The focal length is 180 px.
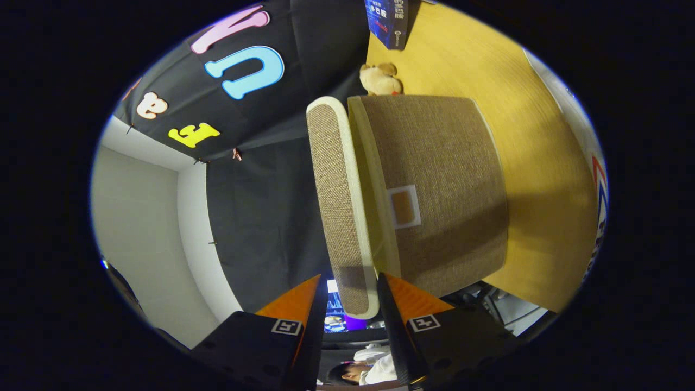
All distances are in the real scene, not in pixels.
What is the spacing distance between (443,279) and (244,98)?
1052mm

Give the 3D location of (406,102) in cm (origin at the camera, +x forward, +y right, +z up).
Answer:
(15.1, 5.7, 11.8)

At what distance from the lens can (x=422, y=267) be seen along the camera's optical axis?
0.506 ft

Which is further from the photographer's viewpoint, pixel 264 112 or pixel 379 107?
pixel 264 112

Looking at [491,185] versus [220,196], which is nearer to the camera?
[491,185]

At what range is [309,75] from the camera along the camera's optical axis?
1.964 feet

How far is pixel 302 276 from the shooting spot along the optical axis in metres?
1.099

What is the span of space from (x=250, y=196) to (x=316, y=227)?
53.5cm

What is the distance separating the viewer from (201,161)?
1.059 meters

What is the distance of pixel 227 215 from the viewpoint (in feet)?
3.627

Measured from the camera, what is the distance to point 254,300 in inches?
43.19

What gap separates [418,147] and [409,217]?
0.075 m

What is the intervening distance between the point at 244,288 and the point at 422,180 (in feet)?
5.158

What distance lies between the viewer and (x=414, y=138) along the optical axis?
5.97 inches

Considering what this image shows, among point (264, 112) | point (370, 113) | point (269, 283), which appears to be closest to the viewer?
point (370, 113)

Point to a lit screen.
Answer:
(339,315)

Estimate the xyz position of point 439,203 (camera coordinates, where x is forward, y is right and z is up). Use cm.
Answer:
(15.5, 8.3, -0.1)

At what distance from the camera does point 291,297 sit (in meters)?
0.097
